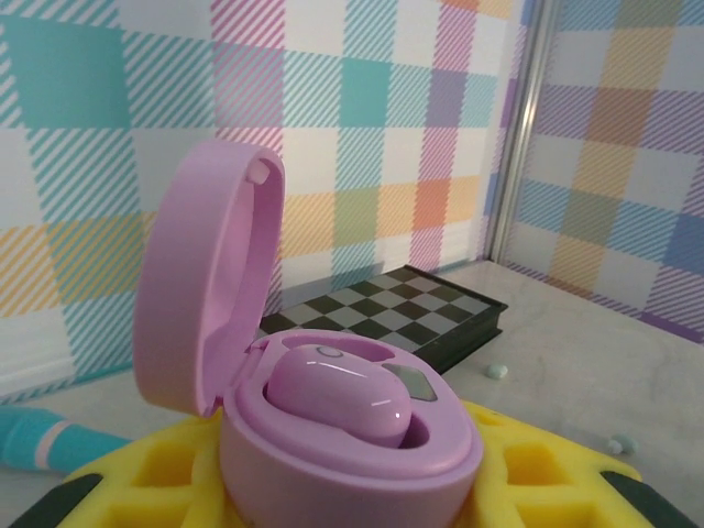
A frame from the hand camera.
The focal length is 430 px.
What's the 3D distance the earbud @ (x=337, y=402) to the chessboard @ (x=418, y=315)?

0.505 m

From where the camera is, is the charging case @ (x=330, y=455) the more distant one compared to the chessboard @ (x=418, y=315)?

nope

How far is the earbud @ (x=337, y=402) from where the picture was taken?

0.057 m

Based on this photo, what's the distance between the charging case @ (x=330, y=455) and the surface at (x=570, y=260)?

0.885 m

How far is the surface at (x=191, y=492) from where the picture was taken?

0.057 m

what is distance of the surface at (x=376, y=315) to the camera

0.544 m

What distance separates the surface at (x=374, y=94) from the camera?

0.606 m

